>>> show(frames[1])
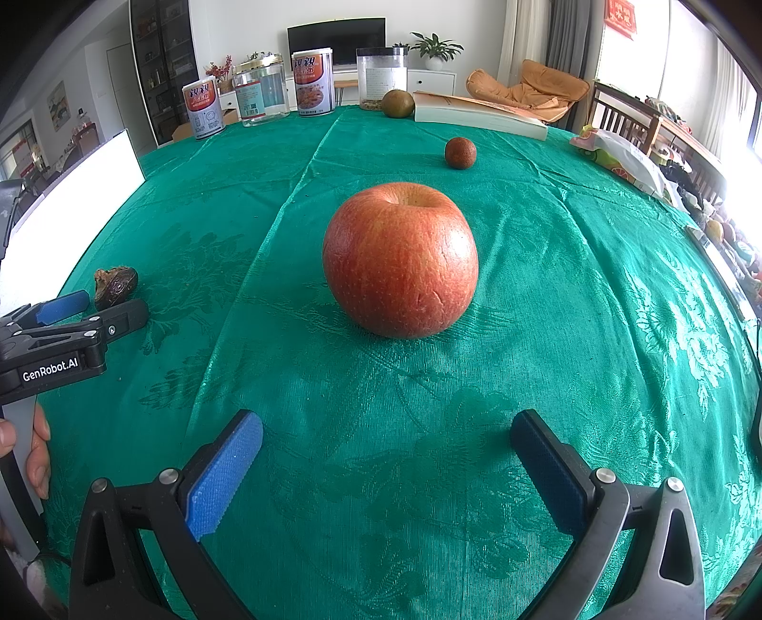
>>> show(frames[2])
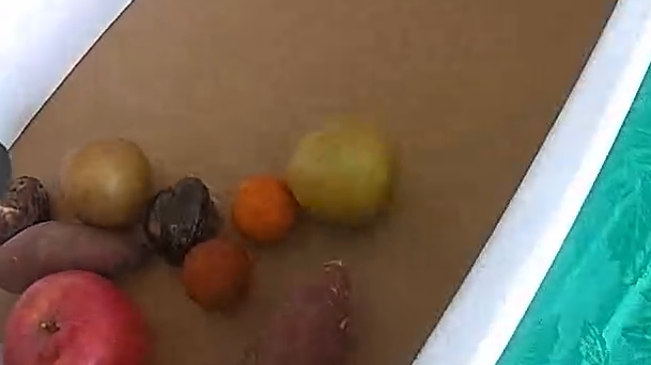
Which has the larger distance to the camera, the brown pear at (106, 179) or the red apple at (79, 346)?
the brown pear
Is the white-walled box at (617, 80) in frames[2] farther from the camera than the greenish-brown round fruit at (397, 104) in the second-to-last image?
nope
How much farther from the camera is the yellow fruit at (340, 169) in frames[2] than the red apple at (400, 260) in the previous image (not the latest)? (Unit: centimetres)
18.1 cm
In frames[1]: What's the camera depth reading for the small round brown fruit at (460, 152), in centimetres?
22.2 cm
